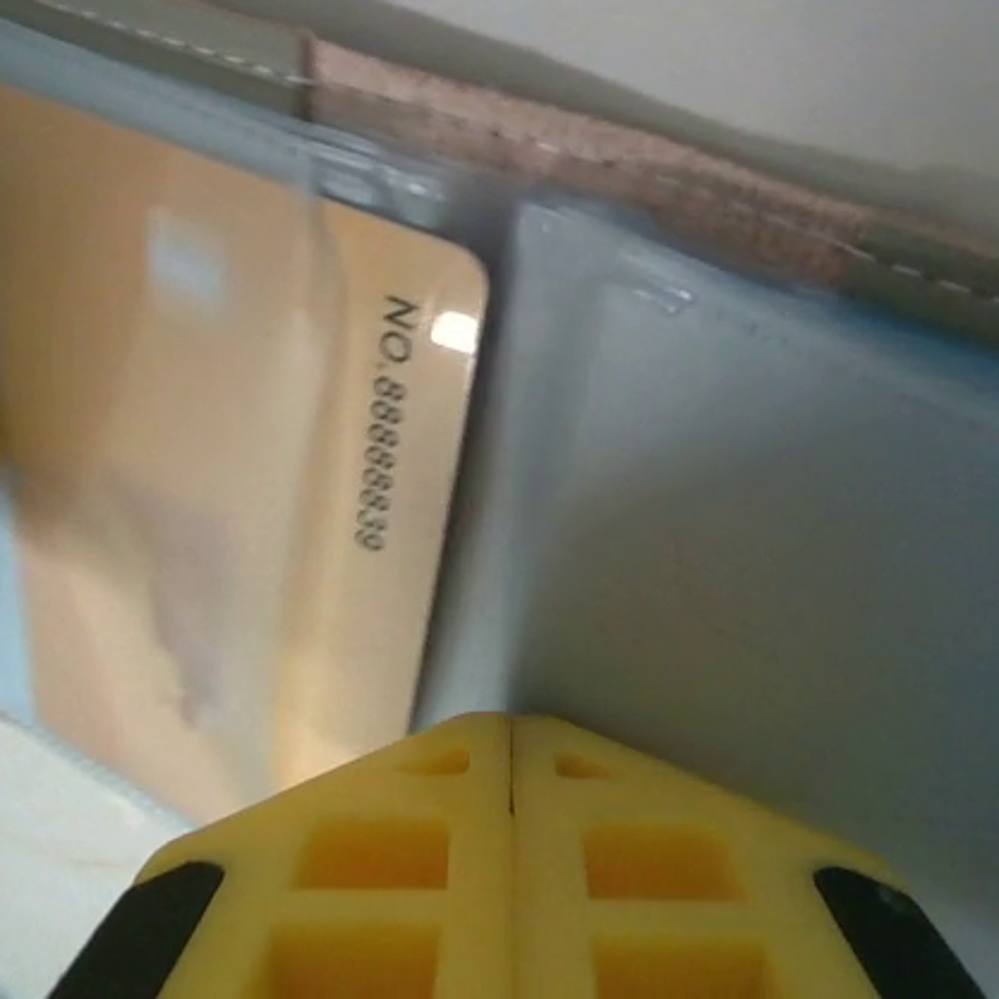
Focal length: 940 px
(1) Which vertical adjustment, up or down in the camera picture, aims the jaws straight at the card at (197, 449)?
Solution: Up
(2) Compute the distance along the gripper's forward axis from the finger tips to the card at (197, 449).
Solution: Approximately 1.3 centimeters
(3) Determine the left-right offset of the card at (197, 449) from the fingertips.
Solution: 3.2 centimeters left
